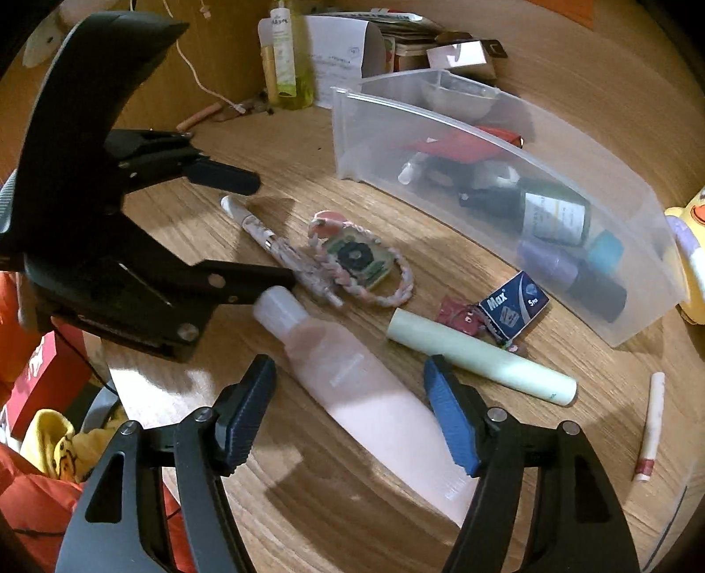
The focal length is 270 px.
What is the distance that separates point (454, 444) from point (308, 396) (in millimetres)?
69

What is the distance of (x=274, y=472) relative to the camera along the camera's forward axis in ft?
0.31

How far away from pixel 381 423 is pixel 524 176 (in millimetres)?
135

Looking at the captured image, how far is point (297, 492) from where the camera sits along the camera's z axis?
0.299 feet

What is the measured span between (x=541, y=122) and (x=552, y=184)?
0.512 feet

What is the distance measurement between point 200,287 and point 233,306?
5.2 centimetres

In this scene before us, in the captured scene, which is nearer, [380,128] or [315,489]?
[315,489]

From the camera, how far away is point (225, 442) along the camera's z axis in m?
0.06

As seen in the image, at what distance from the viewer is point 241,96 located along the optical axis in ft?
1.19

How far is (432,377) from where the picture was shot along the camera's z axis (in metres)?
0.10

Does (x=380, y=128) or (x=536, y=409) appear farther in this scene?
(x=380, y=128)

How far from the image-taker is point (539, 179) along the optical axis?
0.343 feet

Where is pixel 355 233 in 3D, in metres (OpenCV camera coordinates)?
(0.002, -0.031, 0.157)

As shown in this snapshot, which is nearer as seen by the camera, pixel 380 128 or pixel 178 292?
pixel 178 292

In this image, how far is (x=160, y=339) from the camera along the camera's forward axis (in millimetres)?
77

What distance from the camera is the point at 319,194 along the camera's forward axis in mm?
199

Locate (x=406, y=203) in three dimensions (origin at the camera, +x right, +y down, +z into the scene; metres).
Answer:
(0.040, -0.062, 0.193)
